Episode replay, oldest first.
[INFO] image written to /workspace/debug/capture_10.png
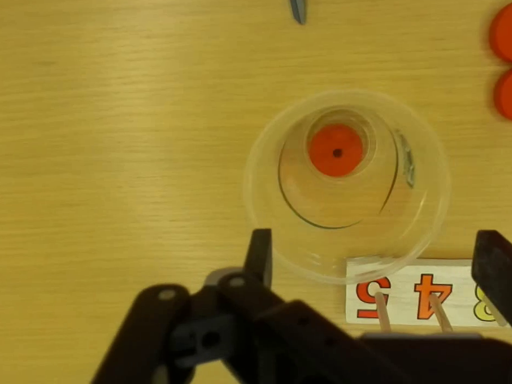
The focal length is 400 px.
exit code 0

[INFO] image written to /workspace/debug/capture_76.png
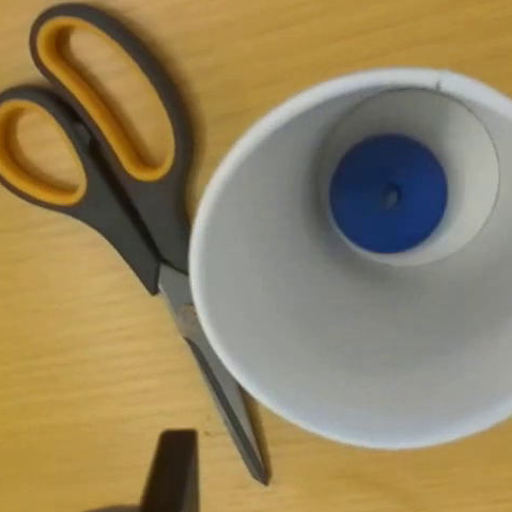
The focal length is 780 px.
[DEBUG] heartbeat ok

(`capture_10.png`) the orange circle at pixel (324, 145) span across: 3.5 cm
